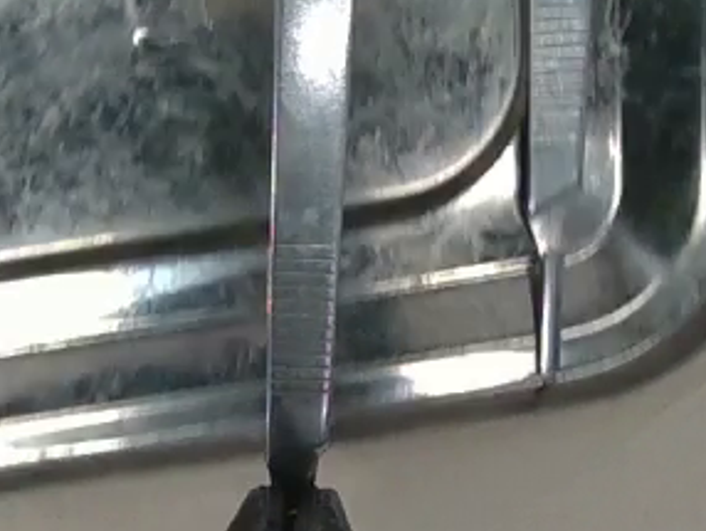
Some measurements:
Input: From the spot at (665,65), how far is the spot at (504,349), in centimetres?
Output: 5.5
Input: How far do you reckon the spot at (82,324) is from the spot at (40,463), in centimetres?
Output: 2.9
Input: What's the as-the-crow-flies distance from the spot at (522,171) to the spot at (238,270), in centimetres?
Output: 5.1
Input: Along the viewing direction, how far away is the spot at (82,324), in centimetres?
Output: 16.6
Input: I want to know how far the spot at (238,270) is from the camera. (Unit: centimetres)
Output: 16.5
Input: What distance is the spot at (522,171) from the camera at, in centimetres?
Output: 16.2
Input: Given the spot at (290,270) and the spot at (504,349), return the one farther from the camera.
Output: spot at (504,349)
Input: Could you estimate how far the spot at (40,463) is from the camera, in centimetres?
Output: 17.4
